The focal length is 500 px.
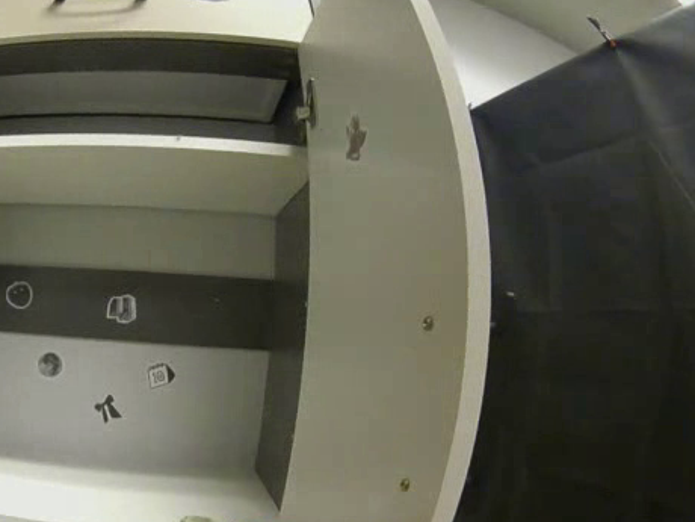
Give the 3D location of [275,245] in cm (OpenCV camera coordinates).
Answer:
(-11.4, -2.6, 76.3)

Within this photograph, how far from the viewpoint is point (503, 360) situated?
3.653ft

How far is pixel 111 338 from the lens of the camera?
2.088ft

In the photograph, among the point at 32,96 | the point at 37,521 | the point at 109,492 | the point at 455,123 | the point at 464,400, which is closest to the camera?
the point at 464,400

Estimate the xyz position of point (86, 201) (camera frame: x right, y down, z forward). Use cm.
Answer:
(-38.5, -11.1, 64.7)

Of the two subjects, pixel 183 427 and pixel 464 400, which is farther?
pixel 183 427

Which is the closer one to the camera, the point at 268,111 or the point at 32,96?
the point at 32,96

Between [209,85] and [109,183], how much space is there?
0.225 metres

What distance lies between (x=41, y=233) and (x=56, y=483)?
431 millimetres

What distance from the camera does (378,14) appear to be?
330mm

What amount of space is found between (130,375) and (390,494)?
0.521 m

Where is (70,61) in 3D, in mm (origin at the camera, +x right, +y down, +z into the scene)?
(-315, -309, 500)

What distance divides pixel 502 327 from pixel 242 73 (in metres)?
0.867

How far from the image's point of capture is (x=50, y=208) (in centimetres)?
63.7

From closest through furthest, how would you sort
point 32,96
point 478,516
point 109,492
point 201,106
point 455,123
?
point 455,123
point 109,492
point 32,96
point 201,106
point 478,516

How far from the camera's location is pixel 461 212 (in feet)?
0.816

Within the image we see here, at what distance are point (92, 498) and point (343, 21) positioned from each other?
620 millimetres

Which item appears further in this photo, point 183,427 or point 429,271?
point 183,427

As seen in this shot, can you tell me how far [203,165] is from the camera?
0.544 m

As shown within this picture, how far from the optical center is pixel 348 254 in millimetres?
401

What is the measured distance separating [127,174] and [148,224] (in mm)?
161

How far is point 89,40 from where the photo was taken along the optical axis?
0.466 metres

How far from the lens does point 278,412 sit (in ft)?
2.001
